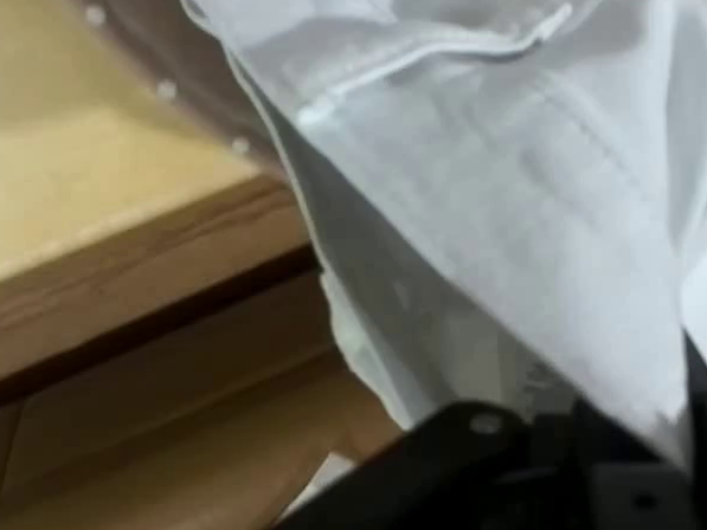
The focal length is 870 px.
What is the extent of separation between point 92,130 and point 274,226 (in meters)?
0.558

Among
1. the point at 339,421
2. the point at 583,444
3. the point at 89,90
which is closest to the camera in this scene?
the point at 583,444

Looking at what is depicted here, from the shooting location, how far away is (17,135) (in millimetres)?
718

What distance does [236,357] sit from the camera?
108.5 cm

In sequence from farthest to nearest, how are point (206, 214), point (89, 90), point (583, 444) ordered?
point (206, 214), point (89, 90), point (583, 444)

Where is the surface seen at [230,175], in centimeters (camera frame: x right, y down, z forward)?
(-10.1, -7.5, 75.7)

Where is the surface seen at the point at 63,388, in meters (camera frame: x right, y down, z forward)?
(-0.371, 0.162, 1.197)

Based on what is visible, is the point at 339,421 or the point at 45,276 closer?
the point at 339,421

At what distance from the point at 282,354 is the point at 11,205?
39.3 centimetres

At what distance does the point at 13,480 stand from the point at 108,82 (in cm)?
56.3

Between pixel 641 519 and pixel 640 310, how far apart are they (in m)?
0.048

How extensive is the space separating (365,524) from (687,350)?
67 mm

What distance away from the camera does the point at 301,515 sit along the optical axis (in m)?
0.104

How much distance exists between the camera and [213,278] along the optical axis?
4.254 feet

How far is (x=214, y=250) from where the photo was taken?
50.22 inches

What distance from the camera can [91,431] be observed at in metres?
1.081

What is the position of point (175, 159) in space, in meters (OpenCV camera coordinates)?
(-0.142, -0.086, 0.743)

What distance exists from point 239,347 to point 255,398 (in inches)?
4.63

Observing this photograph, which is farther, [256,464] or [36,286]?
[36,286]

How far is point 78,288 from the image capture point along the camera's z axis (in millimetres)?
1269

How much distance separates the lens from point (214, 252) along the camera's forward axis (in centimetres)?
127.7

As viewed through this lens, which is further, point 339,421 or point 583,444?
point 339,421

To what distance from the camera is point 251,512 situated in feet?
3.123
